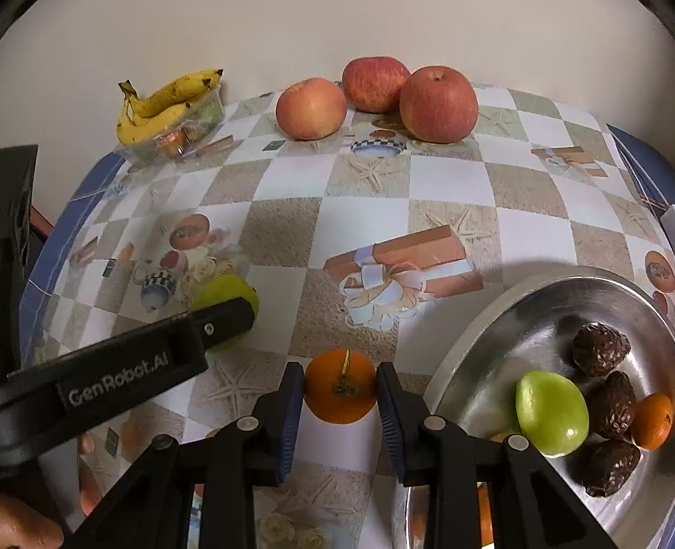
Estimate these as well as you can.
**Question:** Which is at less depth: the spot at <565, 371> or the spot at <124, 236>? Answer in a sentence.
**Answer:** The spot at <565, 371> is closest.

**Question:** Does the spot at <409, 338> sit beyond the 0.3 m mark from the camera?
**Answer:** No.

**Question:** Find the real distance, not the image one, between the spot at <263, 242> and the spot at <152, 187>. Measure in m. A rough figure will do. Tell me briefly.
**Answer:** About 0.24 m apart.

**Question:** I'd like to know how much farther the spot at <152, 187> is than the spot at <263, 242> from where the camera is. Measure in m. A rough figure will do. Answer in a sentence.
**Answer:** It's 0.10 m farther away.

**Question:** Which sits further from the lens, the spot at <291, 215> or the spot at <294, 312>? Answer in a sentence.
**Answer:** The spot at <291, 215> is farther.

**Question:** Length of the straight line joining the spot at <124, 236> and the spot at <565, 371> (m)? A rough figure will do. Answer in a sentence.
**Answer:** It's about 0.45 m.

